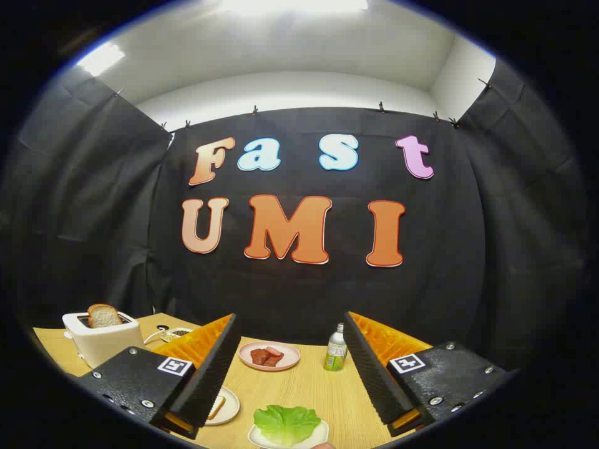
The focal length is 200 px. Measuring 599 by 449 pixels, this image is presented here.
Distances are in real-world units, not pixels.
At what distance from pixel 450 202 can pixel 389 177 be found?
1.124ft

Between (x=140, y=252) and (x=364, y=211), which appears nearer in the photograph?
(x=364, y=211)

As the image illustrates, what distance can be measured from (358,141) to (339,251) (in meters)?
0.643

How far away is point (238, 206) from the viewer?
95.4cm

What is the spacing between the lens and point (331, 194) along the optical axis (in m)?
0.882

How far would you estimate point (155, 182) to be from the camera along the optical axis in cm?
111.3

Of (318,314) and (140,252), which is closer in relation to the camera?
(318,314)

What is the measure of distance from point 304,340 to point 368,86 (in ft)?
6.069

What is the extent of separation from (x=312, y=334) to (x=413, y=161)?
1.050m

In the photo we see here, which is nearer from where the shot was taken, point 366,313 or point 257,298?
point 366,313

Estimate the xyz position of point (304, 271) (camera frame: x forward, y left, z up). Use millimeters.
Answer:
(825, -20, -223)

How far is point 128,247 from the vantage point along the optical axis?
889mm

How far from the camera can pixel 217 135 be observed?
112.4 centimetres

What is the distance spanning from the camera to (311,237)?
2.763ft

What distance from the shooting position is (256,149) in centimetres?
102.3

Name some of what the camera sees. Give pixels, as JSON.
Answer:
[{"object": "greens", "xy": [286, 422]}, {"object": "worktop", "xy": [311, 387]}]

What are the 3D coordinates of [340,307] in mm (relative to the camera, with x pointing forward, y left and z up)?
(766, -173, -387)

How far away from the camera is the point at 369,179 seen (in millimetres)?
873
